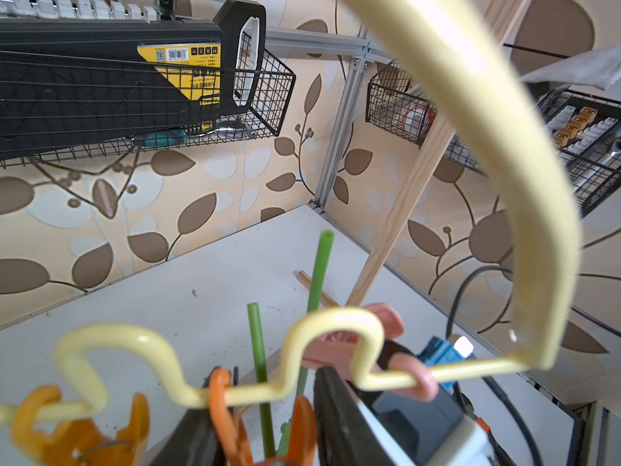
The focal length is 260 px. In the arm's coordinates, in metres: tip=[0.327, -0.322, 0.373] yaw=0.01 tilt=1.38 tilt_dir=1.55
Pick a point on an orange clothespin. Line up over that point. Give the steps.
Orange clothespin: at (227, 424)
Where the gripper would land: (275, 379)
Error right in the picture ≈ -0.015 m
Error up in the picture ≈ -0.019 m
Picture right, in the arm's axes = (cos(yaw), sin(yaw)) = (cos(0.01), sin(0.01)) = (1.000, 0.010)
Picture up, in the arm's axes = (-sin(yaw), cos(yaw)) = (-0.010, 1.000)
Move = error right · picture right + error up · picture up = -0.015 · (1.000, 0.010) + (-0.019) · (-0.010, 1.000) = (-0.015, -0.019) m
Goal = tip + move = (0.327, -0.322) + (-0.015, -0.019) = (0.312, -0.341) m
Distance to move = √((-0.015)² + (-0.019)²) = 0.024 m
Lined up already (within 0.02 m)? 0.024 ≥ 0.02, so no
